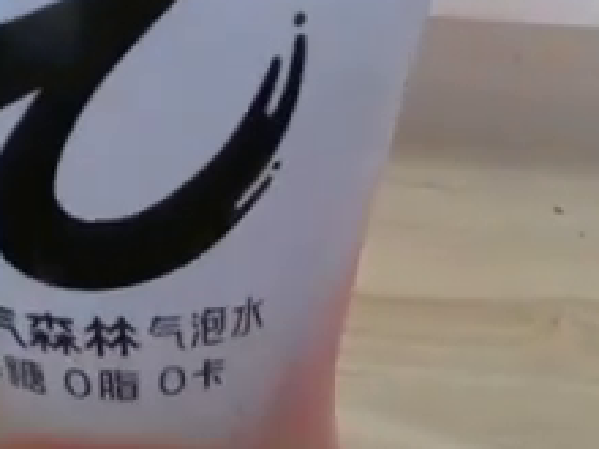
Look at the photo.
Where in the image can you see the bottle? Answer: (132, 172)
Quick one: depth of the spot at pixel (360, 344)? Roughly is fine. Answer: approximately 9 in
